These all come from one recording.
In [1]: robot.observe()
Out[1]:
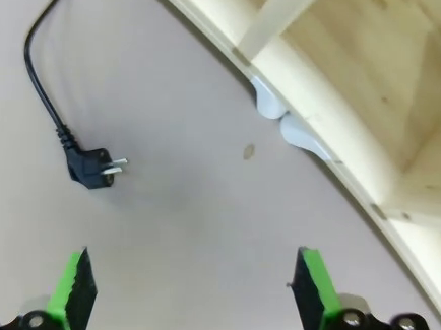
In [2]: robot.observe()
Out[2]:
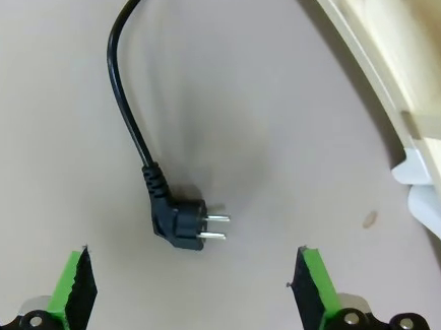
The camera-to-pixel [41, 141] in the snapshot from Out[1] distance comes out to 329 mm.
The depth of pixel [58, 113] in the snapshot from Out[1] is 332 mm.
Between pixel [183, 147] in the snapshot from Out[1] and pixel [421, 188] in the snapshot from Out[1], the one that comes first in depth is pixel [421, 188] in the snapshot from Out[1].
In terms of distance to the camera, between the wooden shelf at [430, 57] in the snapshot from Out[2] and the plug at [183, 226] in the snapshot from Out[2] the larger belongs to the plug.
